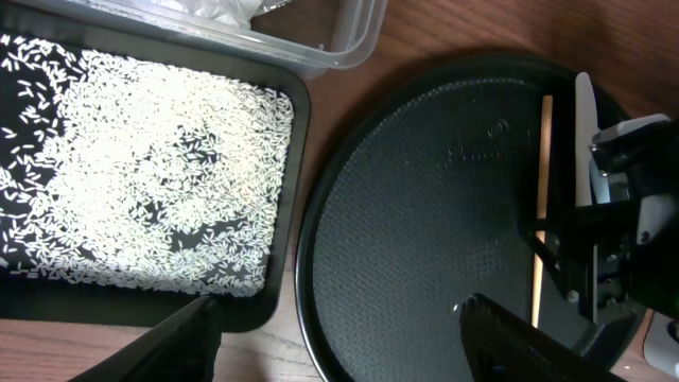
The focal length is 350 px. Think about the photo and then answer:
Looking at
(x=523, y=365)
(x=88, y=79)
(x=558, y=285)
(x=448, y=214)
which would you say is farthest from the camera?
(x=448, y=214)

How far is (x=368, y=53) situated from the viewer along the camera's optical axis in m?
0.186

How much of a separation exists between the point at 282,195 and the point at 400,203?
0.324 ft

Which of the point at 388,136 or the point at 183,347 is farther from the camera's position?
the point at 388,136

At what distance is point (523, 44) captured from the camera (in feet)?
0.996

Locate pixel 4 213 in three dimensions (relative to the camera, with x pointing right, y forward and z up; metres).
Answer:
(-0.233, 0.235, -0.015)

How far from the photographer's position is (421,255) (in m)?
0.305

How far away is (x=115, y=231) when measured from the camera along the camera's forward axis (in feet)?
0.823

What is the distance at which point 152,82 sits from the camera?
24.2cm

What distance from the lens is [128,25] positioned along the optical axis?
0.223 metres

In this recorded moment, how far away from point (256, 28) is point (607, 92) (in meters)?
0.313

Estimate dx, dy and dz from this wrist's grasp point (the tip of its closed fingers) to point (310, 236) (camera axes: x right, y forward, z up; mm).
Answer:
(-25, 180, -2)

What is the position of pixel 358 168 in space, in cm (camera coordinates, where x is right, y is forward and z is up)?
(1.2, 28.0, 1.9)

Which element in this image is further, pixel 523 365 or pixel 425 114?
pixel 425 114

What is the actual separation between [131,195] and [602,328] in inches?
18.31

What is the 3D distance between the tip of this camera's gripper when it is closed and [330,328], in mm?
218

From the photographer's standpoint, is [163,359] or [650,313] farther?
[650,313]

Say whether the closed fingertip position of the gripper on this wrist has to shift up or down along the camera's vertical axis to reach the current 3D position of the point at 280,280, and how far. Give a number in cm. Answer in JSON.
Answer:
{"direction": "down", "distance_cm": 3.8}

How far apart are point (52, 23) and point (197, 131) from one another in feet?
0.359

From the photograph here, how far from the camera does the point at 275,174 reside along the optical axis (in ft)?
0.884

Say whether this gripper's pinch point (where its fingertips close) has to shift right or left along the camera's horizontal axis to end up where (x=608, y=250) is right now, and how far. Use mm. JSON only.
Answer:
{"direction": "right", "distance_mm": 173}

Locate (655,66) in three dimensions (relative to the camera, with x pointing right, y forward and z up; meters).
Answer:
(0.306, 0.336, 0.123)

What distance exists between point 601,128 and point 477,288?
190 mm

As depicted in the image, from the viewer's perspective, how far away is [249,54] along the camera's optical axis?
239 mm

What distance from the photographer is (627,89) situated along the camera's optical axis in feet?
1.092

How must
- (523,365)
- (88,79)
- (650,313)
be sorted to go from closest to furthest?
(523,365) < (88,79) < (650,313)

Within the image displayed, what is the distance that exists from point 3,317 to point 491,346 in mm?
300
